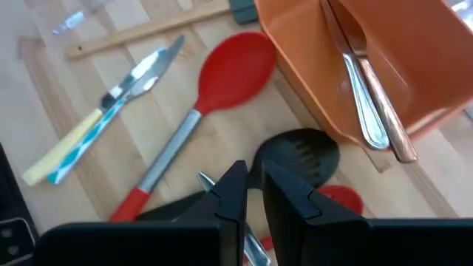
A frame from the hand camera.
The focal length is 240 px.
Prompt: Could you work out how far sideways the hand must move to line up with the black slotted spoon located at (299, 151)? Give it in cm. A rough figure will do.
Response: 6cm to the right

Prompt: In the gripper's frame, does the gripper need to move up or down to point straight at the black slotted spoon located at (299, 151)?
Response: Down

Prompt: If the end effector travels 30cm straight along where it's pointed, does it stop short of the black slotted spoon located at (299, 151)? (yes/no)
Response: No

